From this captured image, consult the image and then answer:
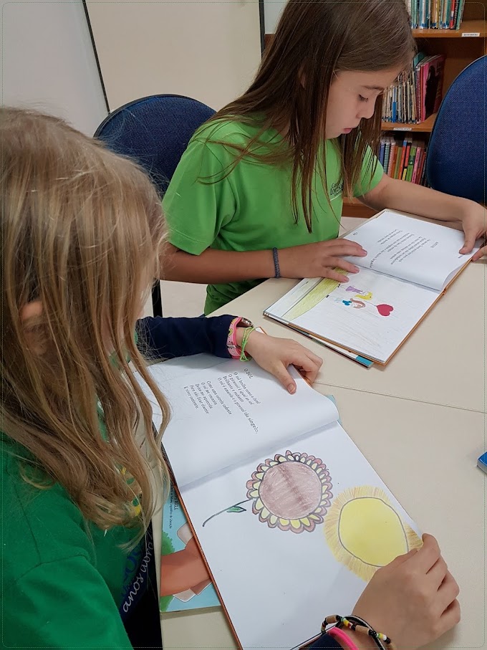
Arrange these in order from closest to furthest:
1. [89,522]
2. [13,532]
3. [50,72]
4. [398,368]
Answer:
[13,532]
[89,522]
[398,368]
[50,72]

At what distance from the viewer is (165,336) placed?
0.80 meters

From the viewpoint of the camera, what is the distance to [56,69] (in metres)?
2.27

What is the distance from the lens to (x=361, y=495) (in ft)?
1.84

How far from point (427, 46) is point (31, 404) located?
2566 millimetres

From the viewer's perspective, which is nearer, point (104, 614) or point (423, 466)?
point (104, 614)

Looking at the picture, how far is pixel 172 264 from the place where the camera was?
102cm

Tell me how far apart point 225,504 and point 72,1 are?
2.60 meters

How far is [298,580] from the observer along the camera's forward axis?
48 cm

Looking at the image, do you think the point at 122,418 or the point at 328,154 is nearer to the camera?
the point at 122,418

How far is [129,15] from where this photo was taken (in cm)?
232

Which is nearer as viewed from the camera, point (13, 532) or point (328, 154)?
point (13, 532)

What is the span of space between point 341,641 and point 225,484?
0.20m

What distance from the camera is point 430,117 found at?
243 centimetres

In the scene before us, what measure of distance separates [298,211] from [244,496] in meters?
0.67

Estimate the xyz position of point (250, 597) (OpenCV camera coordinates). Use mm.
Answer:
(7, 261, 473)

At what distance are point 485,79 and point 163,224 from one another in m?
1.10

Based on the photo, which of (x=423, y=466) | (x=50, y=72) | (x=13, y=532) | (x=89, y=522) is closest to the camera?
(x=13, y=532)

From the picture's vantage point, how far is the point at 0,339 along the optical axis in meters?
0.41

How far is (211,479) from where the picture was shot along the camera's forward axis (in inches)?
22.9

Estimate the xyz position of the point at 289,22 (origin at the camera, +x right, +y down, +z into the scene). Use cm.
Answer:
(8, -52, 85)

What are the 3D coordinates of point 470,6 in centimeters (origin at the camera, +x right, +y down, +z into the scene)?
(99, -138, 214)

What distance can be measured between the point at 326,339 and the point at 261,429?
0.23 m
